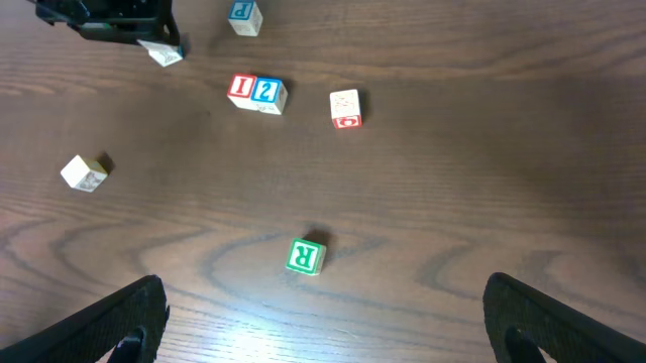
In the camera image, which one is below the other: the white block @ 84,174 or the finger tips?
The finger tips appear below the white block @ 84,174 in the camera image.
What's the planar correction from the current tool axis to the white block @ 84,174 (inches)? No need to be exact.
The alignment correction needed for the white block @ 84,174 in the gripper frame is 11 inches to the left and 3 inches down.
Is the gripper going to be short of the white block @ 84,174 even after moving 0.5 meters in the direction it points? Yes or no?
No
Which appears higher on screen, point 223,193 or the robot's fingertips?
Point 223,193 is higher in the photo.
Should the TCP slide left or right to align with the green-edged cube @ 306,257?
Confirmed: left.
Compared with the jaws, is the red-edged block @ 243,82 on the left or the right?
Going by the photo, left.
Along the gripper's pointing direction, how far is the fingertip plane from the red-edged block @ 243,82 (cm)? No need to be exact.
32 centimeters.
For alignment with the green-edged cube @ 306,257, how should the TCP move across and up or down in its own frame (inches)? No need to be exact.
The sideways and vertical offset from the gripper's axis to the green-edged cube @ 306,257 is 1 inch to the left and 5 inches down.
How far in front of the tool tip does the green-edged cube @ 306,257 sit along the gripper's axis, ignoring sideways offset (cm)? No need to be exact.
Approx. 18 centimeters.
